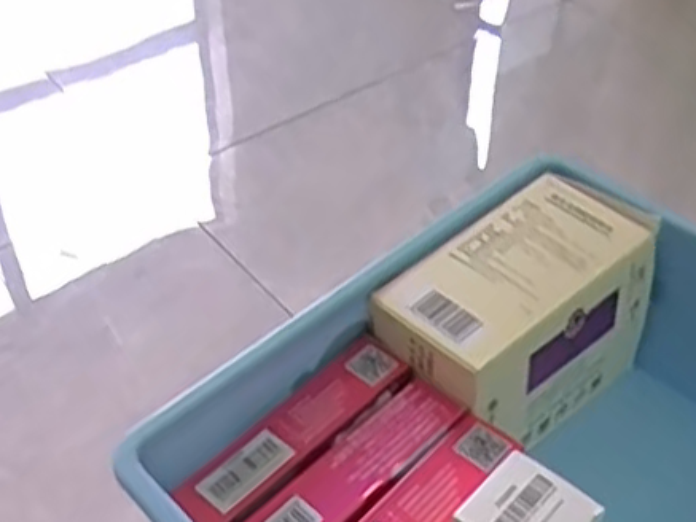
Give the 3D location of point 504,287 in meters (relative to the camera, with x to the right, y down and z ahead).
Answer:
(0.077, 0.013, 0.463)

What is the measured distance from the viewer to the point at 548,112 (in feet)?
4.56

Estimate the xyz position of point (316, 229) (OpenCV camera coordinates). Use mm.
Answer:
(-44, -43, 1288)

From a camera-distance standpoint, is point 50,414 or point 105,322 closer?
point 50,414

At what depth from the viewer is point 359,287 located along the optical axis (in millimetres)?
463

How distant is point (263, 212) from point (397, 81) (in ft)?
0.99

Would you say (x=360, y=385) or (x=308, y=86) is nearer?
(x=360, y=385)

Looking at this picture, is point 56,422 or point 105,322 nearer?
point 56,422

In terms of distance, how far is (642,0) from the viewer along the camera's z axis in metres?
1.87

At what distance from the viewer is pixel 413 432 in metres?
0.43

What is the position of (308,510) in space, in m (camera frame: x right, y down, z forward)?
(-0.017, 0.107, 0.401)

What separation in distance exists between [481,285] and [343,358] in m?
0.08

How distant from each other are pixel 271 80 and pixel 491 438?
1.00 meters

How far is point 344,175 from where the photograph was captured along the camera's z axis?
1.32m

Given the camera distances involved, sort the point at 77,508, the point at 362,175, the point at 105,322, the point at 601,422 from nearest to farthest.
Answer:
the point at 601,422 < the point at 77,508 < the point at 105,322 < the point at 362,175

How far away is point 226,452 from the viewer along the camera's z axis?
0.42 metres

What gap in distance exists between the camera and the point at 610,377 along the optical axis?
0.53 metres

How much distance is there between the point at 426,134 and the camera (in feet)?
4.40

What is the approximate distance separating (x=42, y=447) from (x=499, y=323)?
61.4cm

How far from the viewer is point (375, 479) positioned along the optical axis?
1.350 feet

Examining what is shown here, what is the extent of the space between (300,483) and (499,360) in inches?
4.22

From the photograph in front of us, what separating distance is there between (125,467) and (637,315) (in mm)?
291

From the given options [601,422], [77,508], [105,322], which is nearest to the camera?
[601,422]
